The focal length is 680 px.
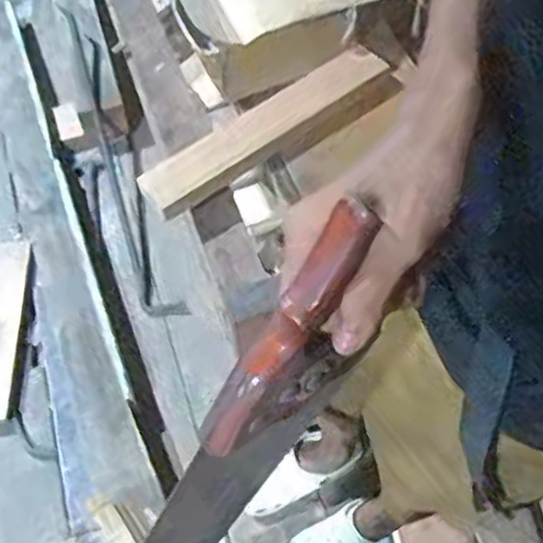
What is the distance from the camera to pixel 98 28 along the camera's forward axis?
74.73 inches

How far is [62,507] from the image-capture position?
133.0 centimetres

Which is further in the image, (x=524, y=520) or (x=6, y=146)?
(x=6, y=146)

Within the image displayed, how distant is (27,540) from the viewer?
4.184 ft

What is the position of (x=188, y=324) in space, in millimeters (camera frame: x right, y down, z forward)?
(-182, 117, 1482)

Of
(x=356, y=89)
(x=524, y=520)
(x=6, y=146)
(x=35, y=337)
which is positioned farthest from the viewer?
(x=6, y=146)

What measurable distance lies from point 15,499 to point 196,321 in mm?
518

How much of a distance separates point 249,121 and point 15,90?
1.08 m

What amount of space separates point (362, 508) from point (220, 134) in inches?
27.68

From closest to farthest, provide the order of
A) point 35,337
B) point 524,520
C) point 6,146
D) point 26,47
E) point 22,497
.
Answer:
point 524,520
point 22,497
point 35,337
point 6,146
point 26,47

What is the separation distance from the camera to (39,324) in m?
1.52

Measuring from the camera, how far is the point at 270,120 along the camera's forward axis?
1.12 meters

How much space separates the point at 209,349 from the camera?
145.6 cm

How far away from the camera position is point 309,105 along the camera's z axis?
113.3cm

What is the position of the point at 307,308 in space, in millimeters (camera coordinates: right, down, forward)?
(17, 18, 325)

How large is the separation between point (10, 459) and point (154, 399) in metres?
0.32

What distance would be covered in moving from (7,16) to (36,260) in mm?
877

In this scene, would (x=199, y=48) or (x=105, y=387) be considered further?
(x=105, y=387)

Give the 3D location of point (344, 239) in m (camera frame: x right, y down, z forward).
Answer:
(0.033, -0.014, 0.312)

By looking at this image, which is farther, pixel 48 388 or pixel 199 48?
pixel 48 388

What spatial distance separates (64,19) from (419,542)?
1768 mm

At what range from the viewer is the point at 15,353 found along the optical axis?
1461mm

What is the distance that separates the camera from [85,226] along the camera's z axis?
171.0 cm
